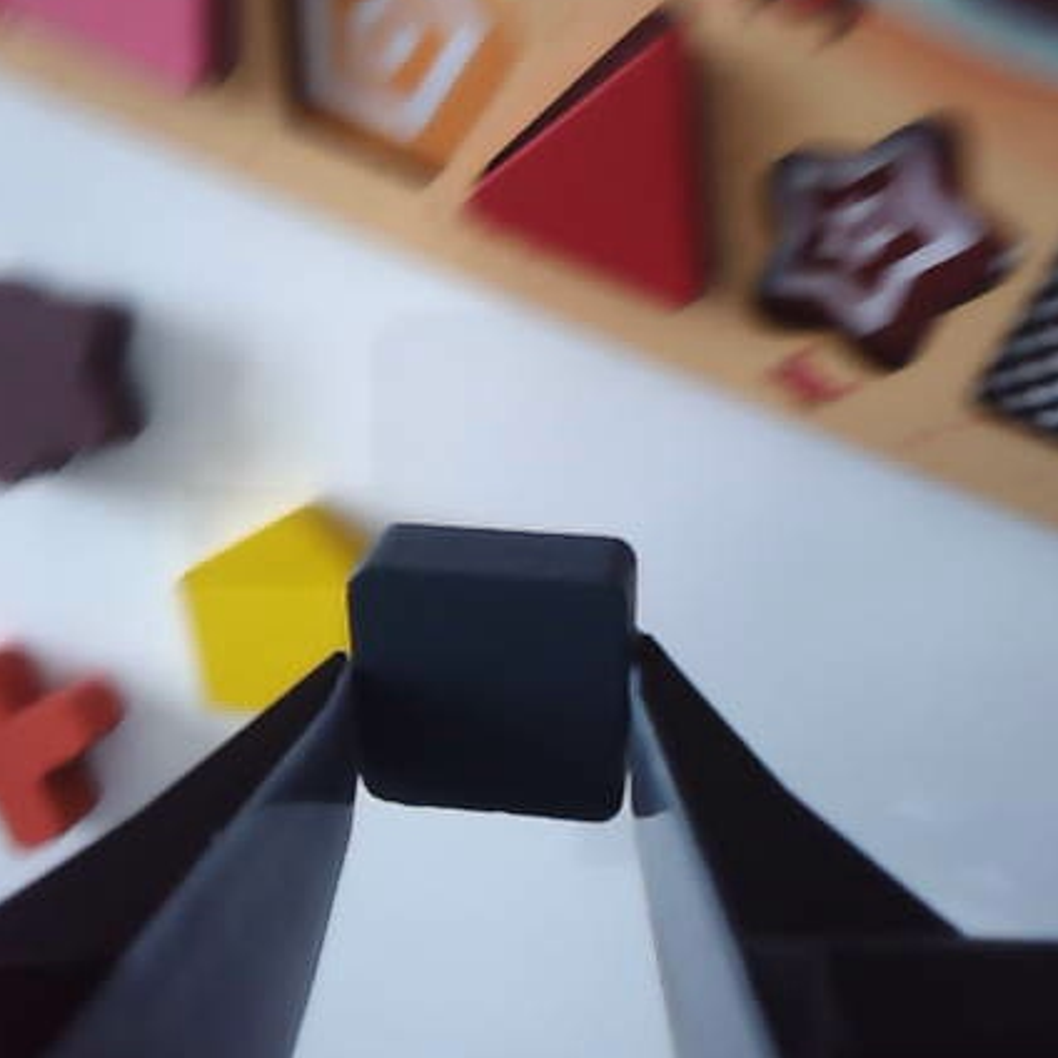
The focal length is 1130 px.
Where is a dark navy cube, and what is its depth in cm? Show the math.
Location: (490, 637)
Edge pixels: (479, 807), (497, 533)
Size in pixels = sqrt((497 - 479)^2 + (807 - 533)^2) = 275 px
Real size: about 2.9 cm
Depth = focal length * real size / size in pixels = 1130 * 2.9 / 275 = 11.9 cm
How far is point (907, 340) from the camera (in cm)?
16.5
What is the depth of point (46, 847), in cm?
21.2
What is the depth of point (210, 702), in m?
0.190
